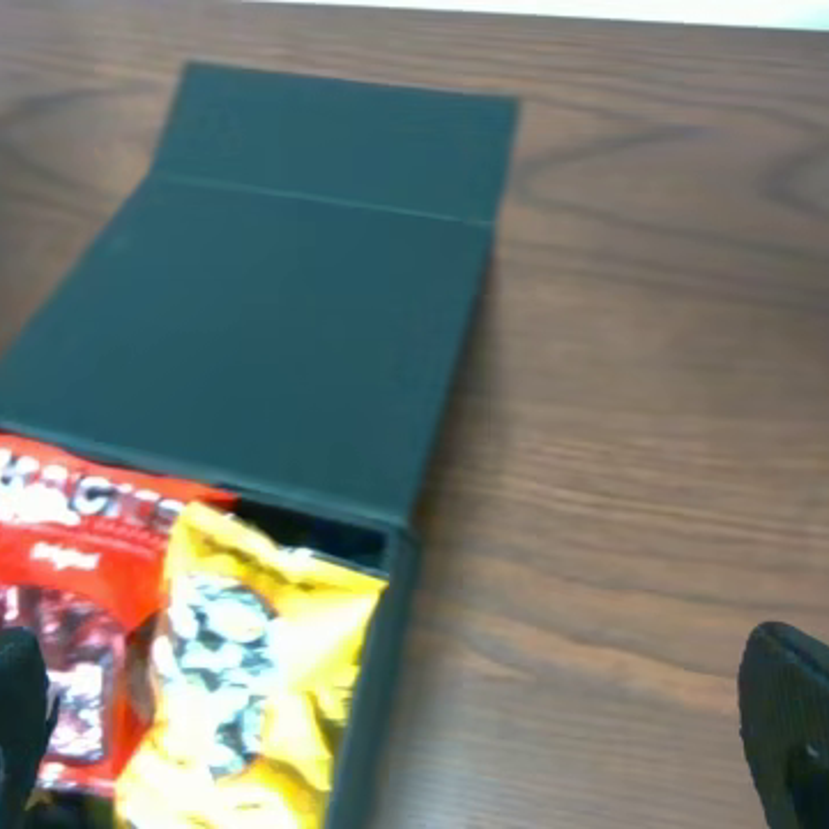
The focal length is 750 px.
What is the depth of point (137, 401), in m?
0.31
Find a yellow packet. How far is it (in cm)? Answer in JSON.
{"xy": [268, 609], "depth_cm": 28.0}
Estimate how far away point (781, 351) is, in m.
0.35
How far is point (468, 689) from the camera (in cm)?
33.8
